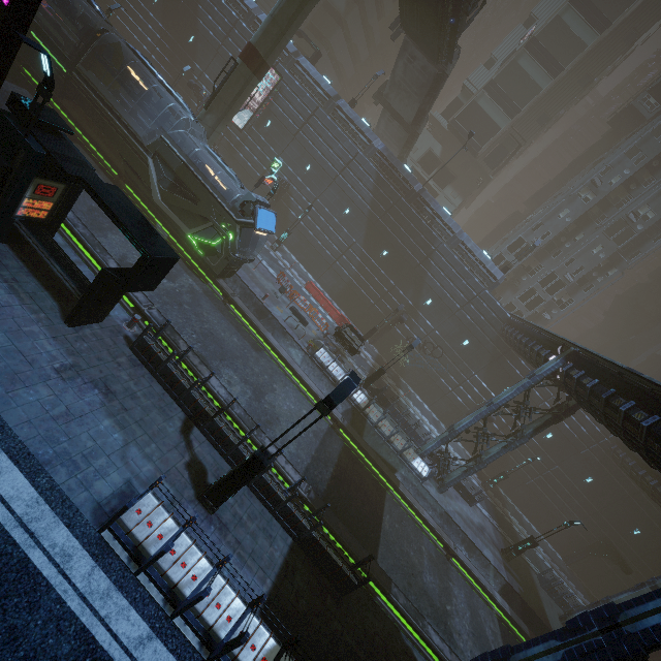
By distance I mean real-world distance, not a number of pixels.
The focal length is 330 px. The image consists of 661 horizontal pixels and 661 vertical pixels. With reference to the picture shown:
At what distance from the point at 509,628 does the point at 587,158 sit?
6347cm

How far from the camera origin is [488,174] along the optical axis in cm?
4625

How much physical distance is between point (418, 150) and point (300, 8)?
32.4 m

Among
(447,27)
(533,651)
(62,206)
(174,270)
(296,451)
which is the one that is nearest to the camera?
(533,651)

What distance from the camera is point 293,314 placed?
78.9 feet

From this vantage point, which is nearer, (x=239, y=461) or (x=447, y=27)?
(x=239, y=461)

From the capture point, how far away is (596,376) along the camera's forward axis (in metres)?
15.8

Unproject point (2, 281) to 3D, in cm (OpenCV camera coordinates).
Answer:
(-932, -139, 939)

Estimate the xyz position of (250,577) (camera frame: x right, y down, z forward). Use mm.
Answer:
(-2172, 6713, 8969)

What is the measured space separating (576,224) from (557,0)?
92.5ft

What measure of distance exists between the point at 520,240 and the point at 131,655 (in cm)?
4927

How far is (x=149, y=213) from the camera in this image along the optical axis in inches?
798

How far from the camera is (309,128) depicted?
108 feet

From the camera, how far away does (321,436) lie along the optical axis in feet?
60.0

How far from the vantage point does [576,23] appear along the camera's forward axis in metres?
39.4

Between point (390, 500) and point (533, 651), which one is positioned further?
point (390, 500)

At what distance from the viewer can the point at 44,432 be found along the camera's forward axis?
7695 mm

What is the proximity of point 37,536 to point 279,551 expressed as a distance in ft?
20.4

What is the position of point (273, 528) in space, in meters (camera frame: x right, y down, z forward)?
(-1.83, 6.33, 10.57)

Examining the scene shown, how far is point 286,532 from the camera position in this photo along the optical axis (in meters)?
10.8

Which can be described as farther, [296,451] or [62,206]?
[296,451]

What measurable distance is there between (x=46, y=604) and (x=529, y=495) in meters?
40.0

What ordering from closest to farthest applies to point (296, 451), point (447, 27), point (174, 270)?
1. point (296, 451)
2. point (174, 270)
3. point (447, 27)
